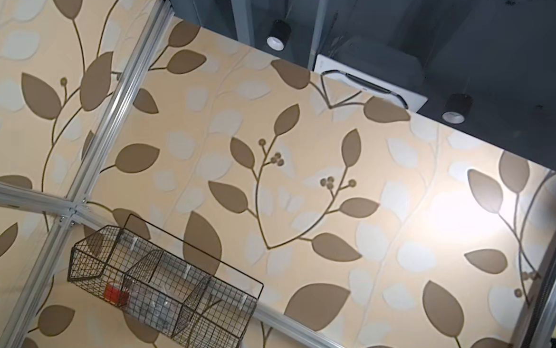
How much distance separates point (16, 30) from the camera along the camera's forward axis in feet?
1.631

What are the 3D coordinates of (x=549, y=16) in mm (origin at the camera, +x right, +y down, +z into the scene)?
(1982, -1057, 2811)

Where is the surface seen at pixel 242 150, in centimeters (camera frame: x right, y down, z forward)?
(-8.9, -4.9, 77.3)

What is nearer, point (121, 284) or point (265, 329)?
point (121, 284)

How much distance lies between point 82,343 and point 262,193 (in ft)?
1.810

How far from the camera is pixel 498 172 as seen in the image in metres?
0.765

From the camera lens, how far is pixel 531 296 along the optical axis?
706mm

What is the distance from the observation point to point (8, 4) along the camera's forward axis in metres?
0.475

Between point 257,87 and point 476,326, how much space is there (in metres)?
0.691

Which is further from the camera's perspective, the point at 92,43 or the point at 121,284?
the point at 92,43

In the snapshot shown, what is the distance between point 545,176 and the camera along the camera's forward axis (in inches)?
30.09

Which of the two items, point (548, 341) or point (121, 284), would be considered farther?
point (548, 341)

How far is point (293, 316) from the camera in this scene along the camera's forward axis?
68.8cm

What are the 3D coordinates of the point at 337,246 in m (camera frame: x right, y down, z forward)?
(0.129, 0.156, 0.724)

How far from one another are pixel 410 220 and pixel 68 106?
774 mm

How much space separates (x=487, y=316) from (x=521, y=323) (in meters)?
0.065

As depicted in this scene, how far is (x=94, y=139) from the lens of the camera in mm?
752

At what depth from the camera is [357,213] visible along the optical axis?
74.1cm

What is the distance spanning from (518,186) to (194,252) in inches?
28.39

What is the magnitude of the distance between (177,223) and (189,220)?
2.9cm

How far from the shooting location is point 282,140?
2.555ft
